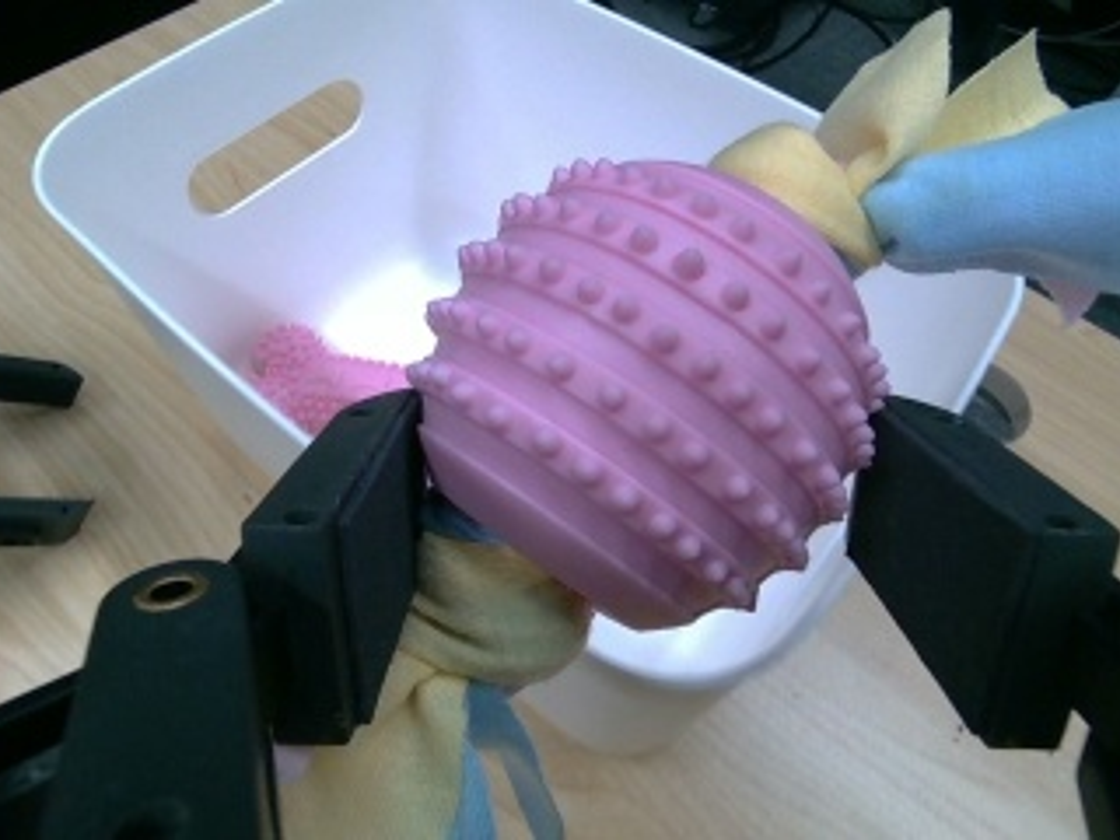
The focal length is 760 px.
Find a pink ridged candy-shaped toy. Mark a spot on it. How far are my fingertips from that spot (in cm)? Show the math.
Where the fingertips would meet: pixel (640, 464), depth ≈ 11.2 cm
Pink ridged candy-shaped toy: pixel (649, 376), depth ≈ 7.7 cm
Forward = object depth - fingertip depth = 7.7 - 11.2 = -3.5 cm
Right of the fingertips ≈ -0.2 cm
Down from the fingertips ≈ -1.1 cm
Distance = √(forward² + right² + down²) = √((-3.5)² + (-0.2)² + (-1.1)²) = 3.7 cm
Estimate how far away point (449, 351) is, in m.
0.088
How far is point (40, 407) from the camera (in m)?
0.347
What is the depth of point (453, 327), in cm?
8.7
